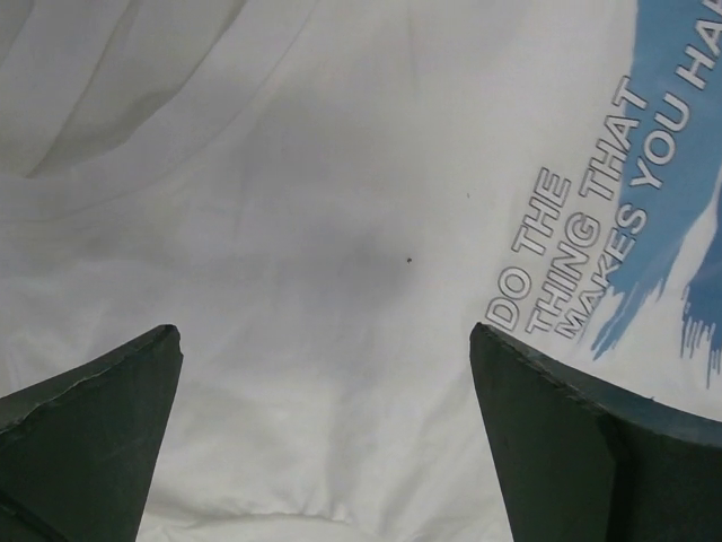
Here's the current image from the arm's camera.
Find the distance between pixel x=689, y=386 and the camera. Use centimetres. Roughly 26.0 cm from the viewpoint.
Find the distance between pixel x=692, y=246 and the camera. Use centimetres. Roughly 23.0 cm from the viewpoint.
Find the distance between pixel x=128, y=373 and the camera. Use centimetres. Roughly 10.7 cm from the viewpoint.
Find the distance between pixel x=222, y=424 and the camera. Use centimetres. Roughly 18.9 cm from the viewpoint.
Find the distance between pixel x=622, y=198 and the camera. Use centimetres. Roughly 21.0 cm from the viewpoint.
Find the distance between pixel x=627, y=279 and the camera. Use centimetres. Roughly 22.5 cm from the viewpoint.
